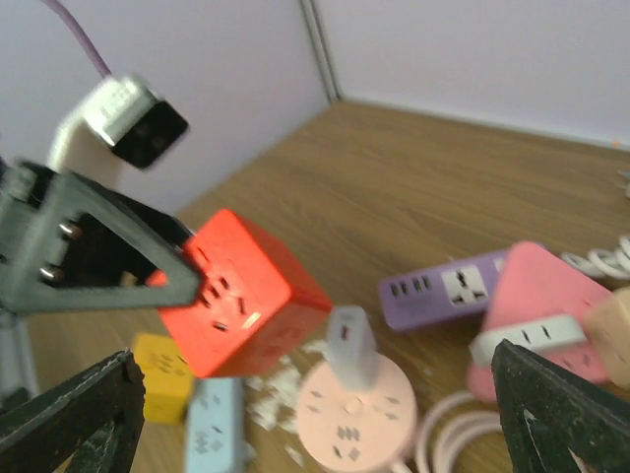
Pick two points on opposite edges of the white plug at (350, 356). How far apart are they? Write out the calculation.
Physical size ≈ 6.7 cm
Edges: (350, 305), (350, 388)
Apparent size = 388 − 305 = 83 px
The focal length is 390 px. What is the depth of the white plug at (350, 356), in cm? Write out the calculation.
Depth = focal length × physical size / apparent size = 390 × 6.7 / 83 = 31.5 cm
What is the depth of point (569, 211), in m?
0.43
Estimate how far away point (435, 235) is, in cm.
46.1
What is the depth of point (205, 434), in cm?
33.7
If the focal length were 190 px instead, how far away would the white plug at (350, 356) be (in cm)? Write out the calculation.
Depth = focal length × physical size / apparent size = 190 × 6.7 / 83 = 15.3 cm
